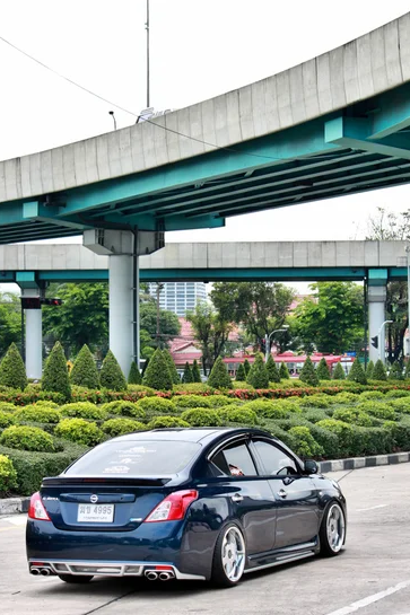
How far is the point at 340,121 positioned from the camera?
27.2 metres

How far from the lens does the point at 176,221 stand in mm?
48254

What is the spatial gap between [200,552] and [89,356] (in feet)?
82.7

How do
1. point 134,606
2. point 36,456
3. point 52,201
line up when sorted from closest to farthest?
1. point 134,606
2. point 36,456
3. point 52,201

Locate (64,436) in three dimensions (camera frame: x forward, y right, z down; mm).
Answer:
(18129, -2318, 2131)

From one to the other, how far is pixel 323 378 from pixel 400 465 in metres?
28.1

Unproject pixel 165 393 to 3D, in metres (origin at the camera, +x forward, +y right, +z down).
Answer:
(32.60, -1.18, 2.56)

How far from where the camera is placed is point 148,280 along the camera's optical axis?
6713 centimetres

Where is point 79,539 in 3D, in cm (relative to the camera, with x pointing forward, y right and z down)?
(798, -91, 169)

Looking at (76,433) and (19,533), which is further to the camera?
(76,433)

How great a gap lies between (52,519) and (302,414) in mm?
16234

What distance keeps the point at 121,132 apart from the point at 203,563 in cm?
3063

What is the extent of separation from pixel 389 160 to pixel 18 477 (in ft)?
64.9

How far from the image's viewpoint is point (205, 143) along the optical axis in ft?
109

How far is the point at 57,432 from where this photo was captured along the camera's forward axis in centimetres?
1840

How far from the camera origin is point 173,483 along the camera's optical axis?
8014mm

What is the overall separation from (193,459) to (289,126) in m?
21.9

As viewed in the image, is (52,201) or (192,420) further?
(52,201)

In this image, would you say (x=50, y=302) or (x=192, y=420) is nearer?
(x=192, y=420)

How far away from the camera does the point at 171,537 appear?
25.4 ft

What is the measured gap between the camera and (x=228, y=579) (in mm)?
8191

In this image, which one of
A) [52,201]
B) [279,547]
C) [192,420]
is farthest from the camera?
[52,201]

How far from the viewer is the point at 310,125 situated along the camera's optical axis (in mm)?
29703
